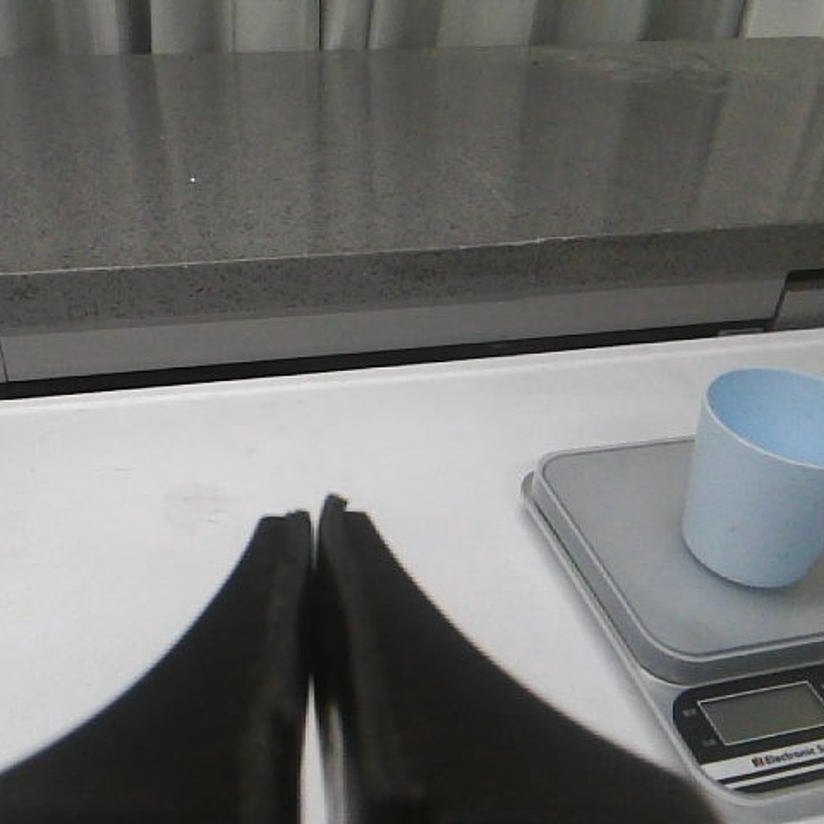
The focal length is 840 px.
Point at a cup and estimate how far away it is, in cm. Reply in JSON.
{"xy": [775, 479], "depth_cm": 34.6}
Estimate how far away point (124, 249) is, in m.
0.565
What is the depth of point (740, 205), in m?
0.640
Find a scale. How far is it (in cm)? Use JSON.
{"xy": [747, 673], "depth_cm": 36.9}
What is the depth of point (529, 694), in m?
0.073
